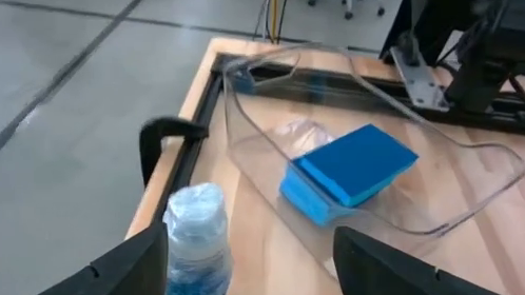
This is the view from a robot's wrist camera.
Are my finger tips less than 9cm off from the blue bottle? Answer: yes
